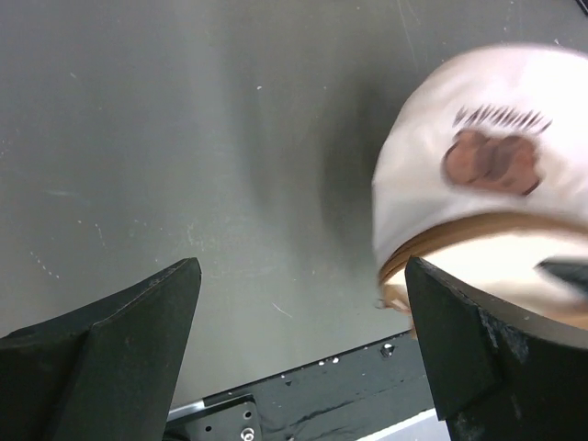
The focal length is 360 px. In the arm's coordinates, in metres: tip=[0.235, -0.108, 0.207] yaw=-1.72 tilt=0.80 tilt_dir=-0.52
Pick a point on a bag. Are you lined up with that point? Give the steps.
Bag: at (482, 158)
Spot straight below the gripper: (229, 215)
Gap right in the image ≈ 0.141 m
Gap up in the image ≈ 0.049 m
Image right, in the arm's axes = (cos(yaw), sin(yaw)) = (cos(-1.72), sin(-1.72)) = (-0.149, -0.989)
Image up, in the arm's axes = (-sin(yaw), cos(yaw)) = (0.989, -0.149)
Move = gap right × image right + gap up × image up = 0.141 × (-0.149, -0.989) + 0.049 × (0.989, -0.149) = (0.027, -0.147) m
Target = tip + move = (0.235, -0.108) + (0.027, -0.147) = (0.262, -0.255) m
Distance to move = √(0.027² + (-0.147)²) = 0.149 m
Lined up (within 0.02 m)? 0.149 ≥ 0.02, so no
